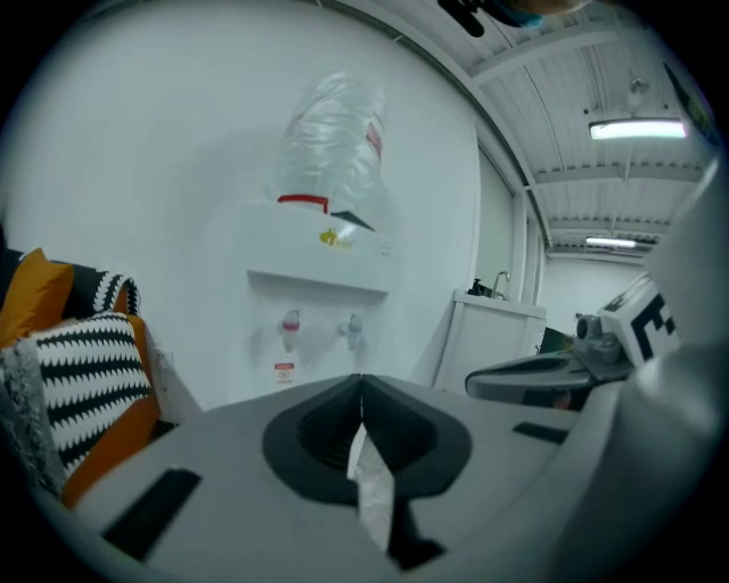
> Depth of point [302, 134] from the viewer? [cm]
Depth: 27 centimeters.
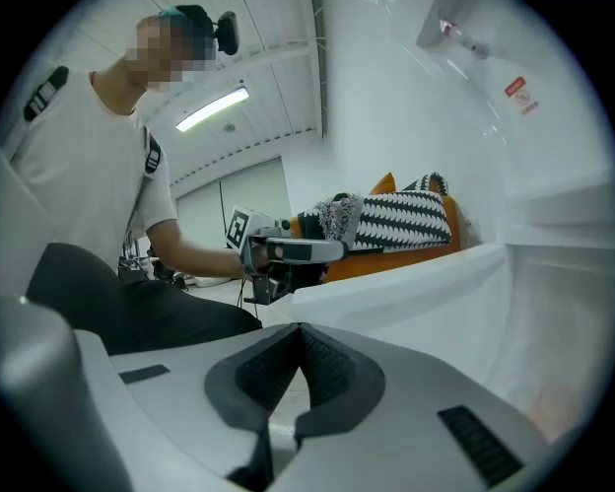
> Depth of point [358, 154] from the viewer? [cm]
Depth: 143 centimeters.
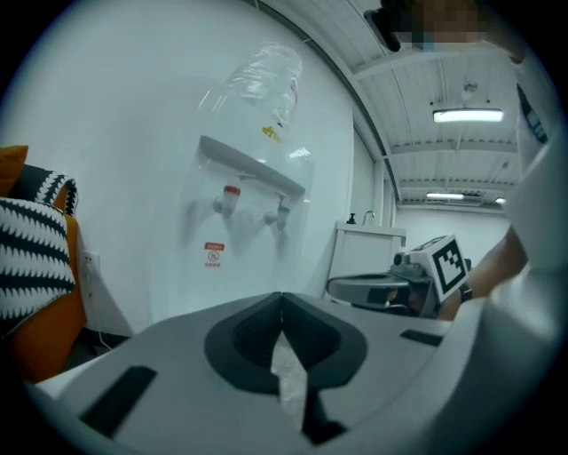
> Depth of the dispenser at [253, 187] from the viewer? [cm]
Depth: 26 centimeters.
